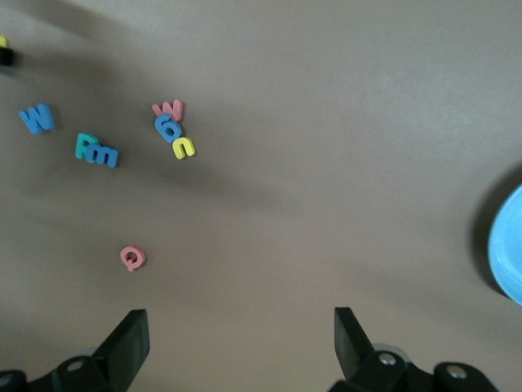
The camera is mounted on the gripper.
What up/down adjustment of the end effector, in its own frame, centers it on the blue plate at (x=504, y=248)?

down by 24mm

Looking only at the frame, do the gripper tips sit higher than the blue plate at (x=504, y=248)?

no

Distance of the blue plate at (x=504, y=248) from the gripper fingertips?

358mm

